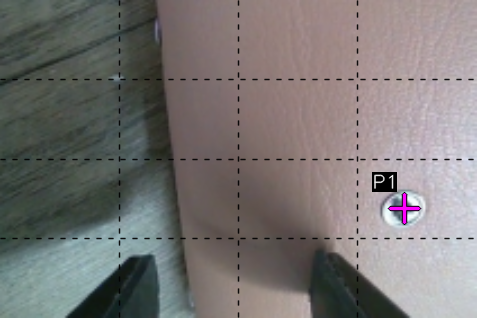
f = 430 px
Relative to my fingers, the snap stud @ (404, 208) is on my right.
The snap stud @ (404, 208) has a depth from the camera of 9 cm.
